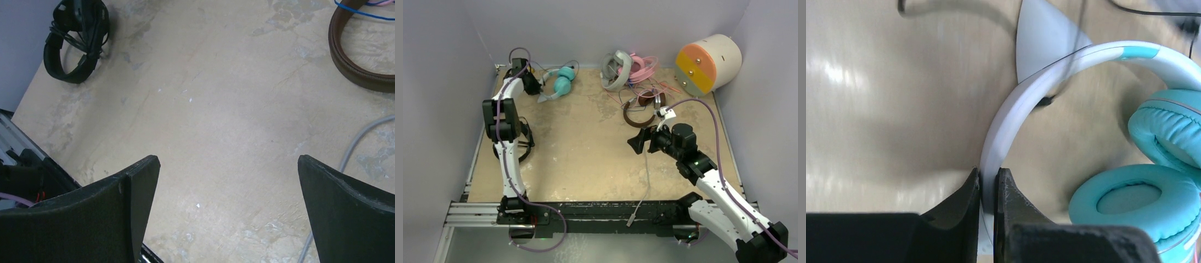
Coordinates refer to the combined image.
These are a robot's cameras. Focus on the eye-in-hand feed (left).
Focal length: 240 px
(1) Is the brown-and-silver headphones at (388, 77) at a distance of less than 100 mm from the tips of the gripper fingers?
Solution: No
